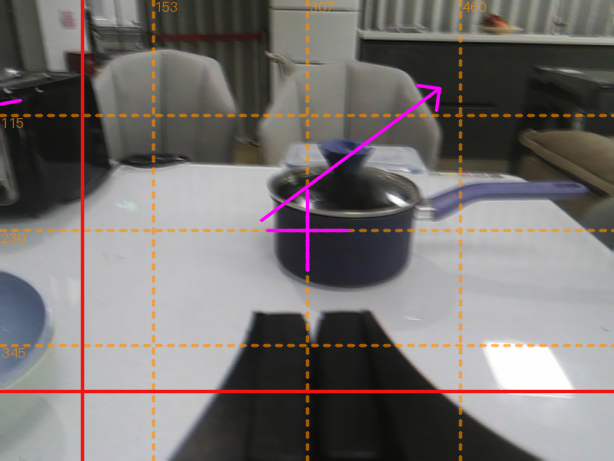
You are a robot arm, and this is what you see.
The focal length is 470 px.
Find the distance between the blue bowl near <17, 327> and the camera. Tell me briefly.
Maybe 36.9 cm.
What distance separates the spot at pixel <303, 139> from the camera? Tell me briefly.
Estimated at 133.8 cm.
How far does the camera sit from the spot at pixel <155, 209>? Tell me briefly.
Looks like 70.0 cm.
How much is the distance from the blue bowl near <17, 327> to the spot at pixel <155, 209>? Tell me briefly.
approx 34.5 cm
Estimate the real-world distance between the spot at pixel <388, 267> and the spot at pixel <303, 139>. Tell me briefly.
Best guess: 88.0 cm.
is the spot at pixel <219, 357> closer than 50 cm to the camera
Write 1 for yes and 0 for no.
1
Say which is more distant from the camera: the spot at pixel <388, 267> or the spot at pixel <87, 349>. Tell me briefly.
The spot at pixel <388, 267> lies farther out.
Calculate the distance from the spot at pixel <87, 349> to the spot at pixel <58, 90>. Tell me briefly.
Around 43.4 cm.
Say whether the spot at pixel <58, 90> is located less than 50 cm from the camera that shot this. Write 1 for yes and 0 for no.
0
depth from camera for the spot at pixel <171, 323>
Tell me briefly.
About 44.4 cm.
